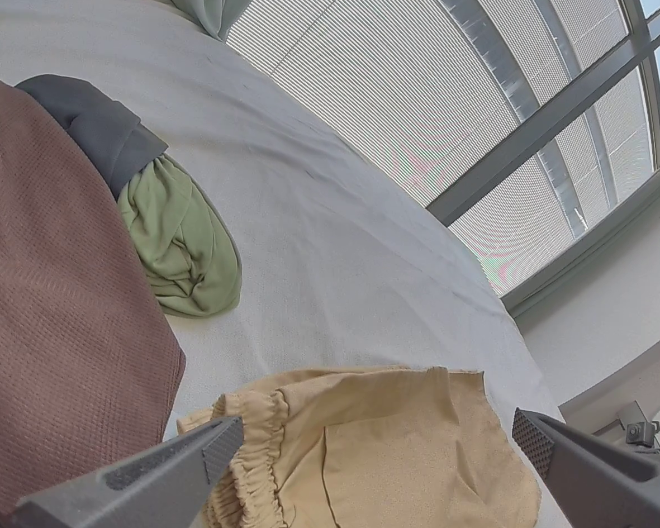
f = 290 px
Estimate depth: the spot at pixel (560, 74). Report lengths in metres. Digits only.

1.037

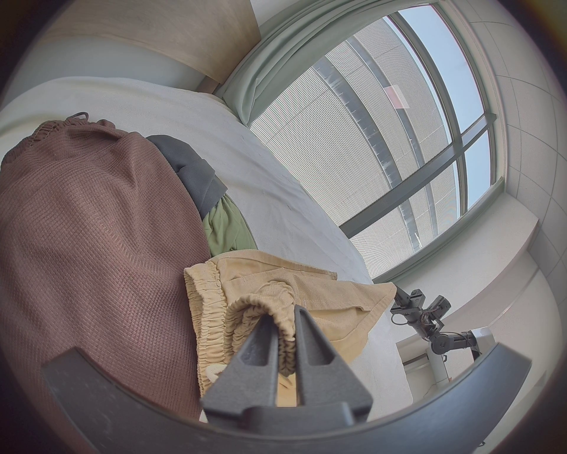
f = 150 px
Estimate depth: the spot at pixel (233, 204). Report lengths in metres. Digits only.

0.251

